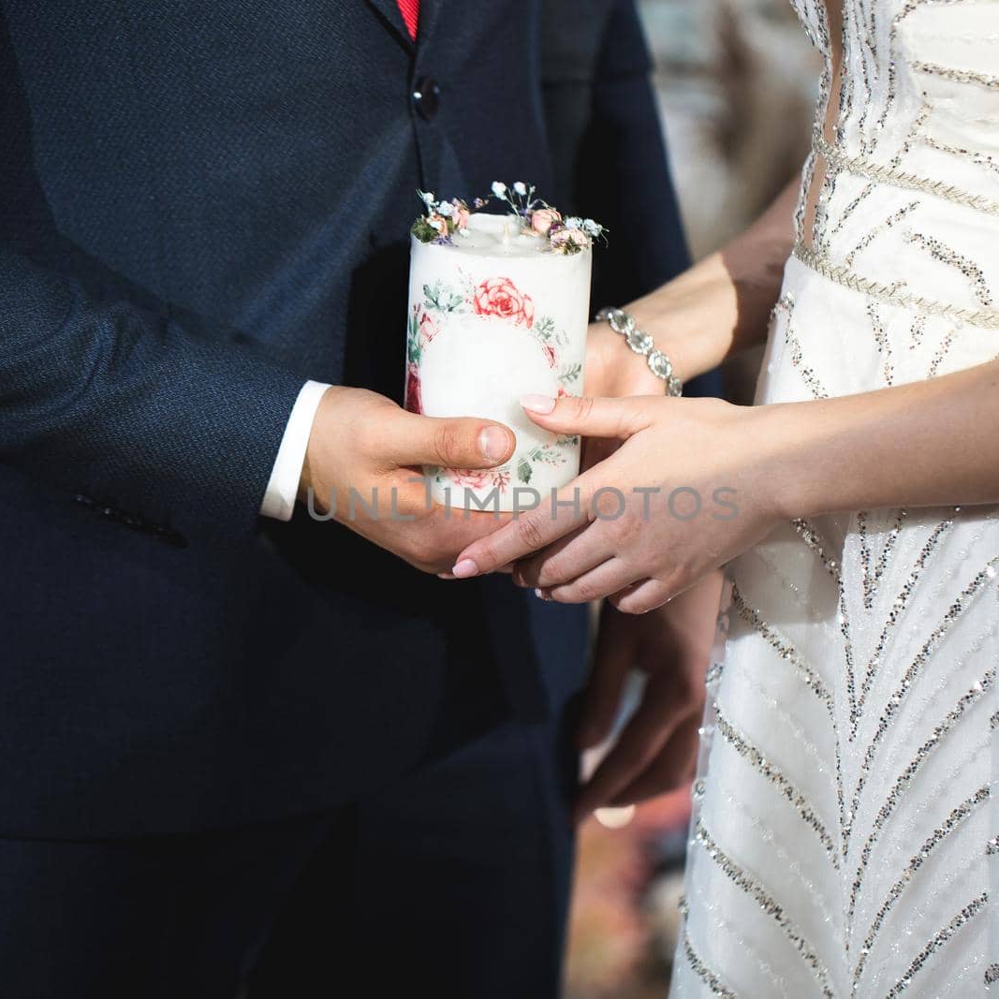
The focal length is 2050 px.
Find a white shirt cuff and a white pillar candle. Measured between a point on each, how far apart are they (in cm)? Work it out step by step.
White shirt cuff: pixel (292, 454), depth ≈ 104.7 cm
White pillar candle: pixel (499, 351), depth ≈ 99.8 cm
Gap across the image ≈ 11.7 cm
Depth gap = 104.7 - 99.8 = 4.9 cm
Straight-line distance = √(gap across the image² + depth gap²) = √(11.7² + 4.9²) = 12.7 cm
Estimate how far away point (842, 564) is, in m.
1.02
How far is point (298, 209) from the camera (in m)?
1.11
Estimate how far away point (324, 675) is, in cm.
117.3
